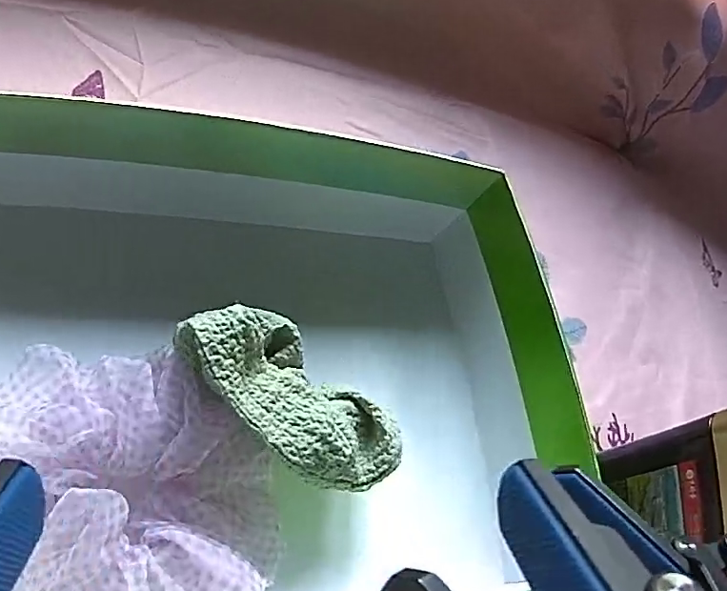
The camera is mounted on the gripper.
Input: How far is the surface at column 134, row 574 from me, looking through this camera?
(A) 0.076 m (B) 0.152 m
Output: (B)
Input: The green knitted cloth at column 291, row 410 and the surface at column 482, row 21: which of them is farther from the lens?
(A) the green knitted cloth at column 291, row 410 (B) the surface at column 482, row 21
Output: (B)
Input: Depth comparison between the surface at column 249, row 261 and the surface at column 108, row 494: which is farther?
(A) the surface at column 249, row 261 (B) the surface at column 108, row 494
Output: (A)
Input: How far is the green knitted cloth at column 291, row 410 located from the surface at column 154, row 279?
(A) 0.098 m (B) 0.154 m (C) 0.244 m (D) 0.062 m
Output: (A)
